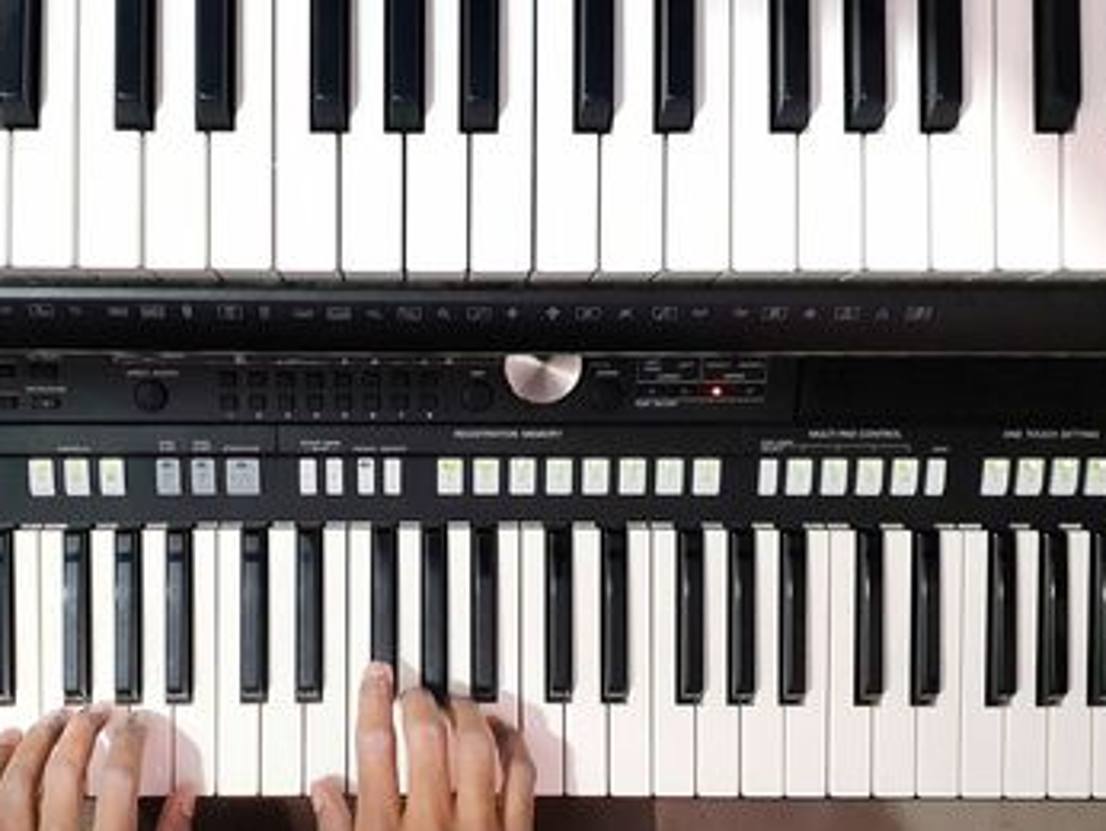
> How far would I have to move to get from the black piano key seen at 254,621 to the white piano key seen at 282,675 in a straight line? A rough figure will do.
3cm
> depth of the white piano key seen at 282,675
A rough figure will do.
99cm
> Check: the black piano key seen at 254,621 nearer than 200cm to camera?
yes
